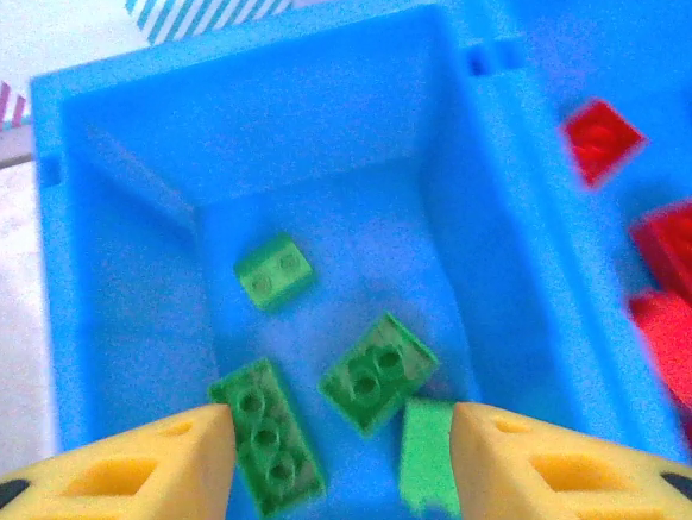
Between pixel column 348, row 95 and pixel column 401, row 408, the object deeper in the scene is pixel column 401, row 408.
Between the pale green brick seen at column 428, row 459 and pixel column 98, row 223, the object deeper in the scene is the pale green brick seen at column 428, row 459.
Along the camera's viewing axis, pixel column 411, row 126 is 0.216 meters out.
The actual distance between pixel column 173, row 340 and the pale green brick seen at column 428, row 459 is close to 0.117 meters.
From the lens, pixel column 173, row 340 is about 0.192 meters away.
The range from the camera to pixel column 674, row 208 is 0.220 meters.
